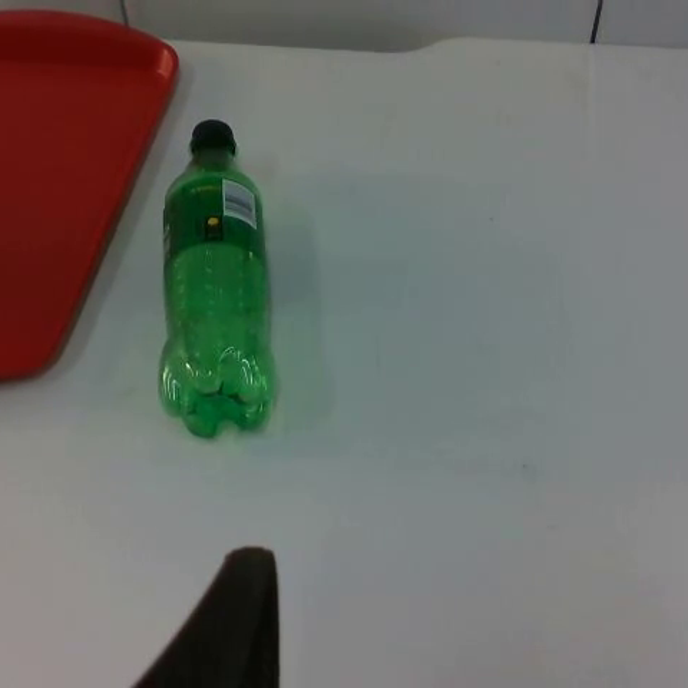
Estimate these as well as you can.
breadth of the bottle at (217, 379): 0.058 meters
